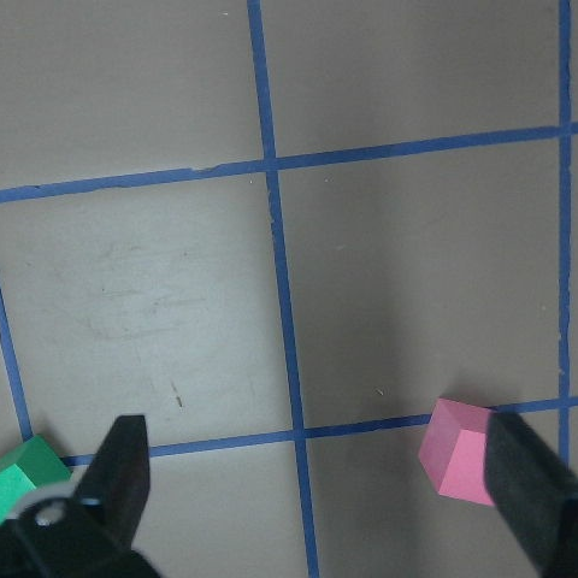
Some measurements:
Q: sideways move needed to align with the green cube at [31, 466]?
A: Left by 219 mm.
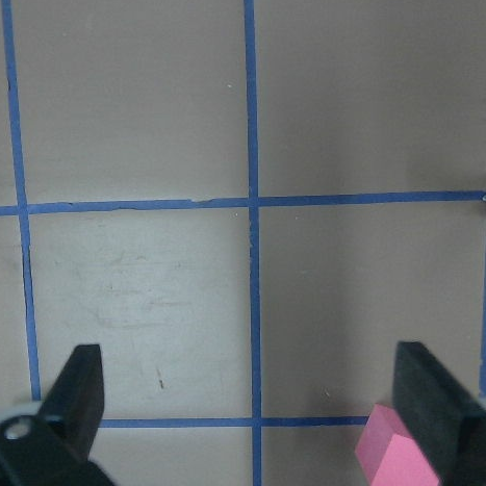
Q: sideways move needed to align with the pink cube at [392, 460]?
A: Right by 154 mm.
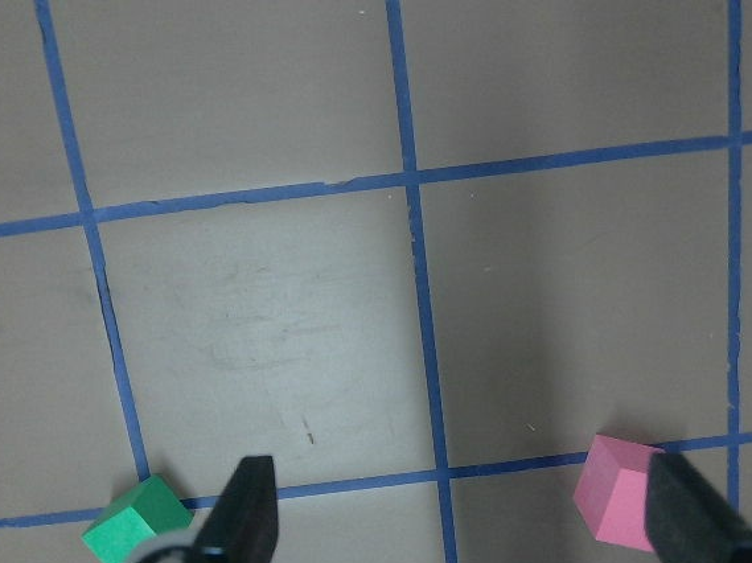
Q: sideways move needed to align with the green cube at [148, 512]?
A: Left by 218 mm.
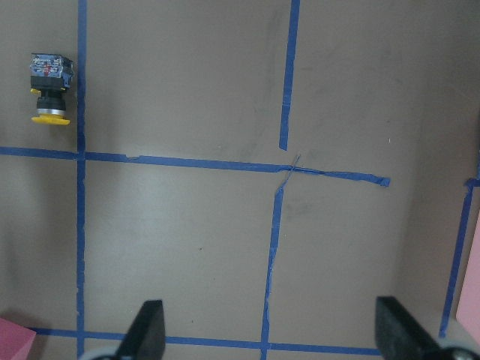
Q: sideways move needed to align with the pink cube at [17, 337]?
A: Left by 296 mm.
